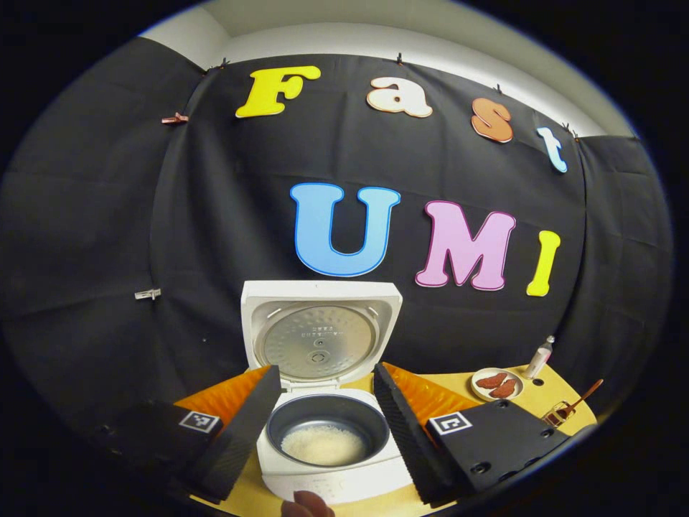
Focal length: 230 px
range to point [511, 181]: 25.0in
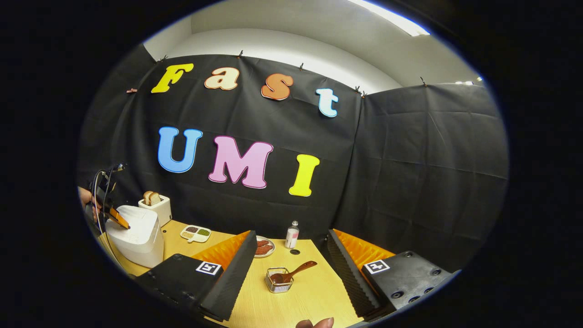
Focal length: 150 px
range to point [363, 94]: 45.5in
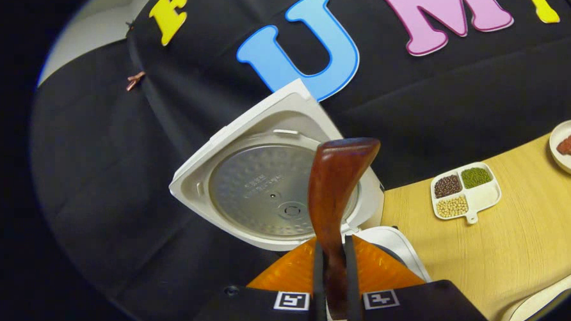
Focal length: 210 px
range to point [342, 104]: 20.1in
